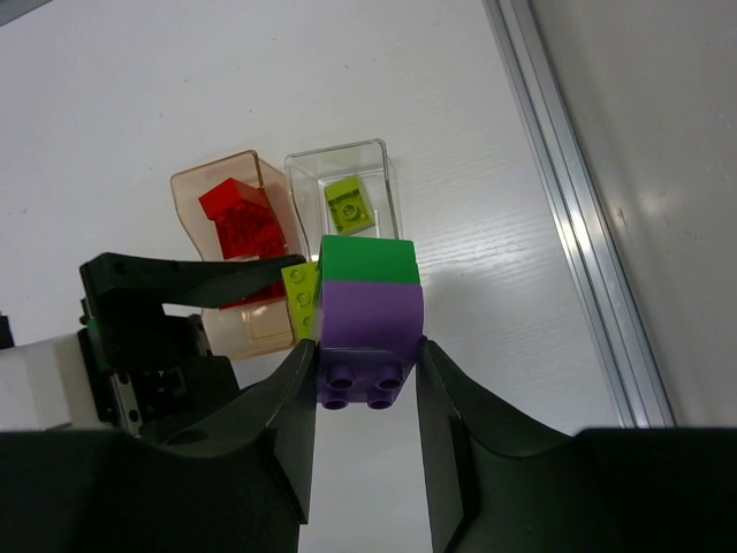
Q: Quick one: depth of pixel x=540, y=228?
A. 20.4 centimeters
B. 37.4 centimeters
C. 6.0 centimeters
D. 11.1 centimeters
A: B. 37.4 centimeters
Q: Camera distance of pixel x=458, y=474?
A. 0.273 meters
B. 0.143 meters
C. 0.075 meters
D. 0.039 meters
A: C. 0.075 meters
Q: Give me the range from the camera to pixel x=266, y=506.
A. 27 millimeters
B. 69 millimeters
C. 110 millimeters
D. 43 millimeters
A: B. 69 millimeters
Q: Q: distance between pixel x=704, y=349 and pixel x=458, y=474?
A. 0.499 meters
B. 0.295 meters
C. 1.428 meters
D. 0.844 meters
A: B. 0.295 meters
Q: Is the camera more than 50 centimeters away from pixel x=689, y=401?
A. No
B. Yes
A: A. No
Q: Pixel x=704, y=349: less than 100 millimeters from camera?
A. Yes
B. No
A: B. No
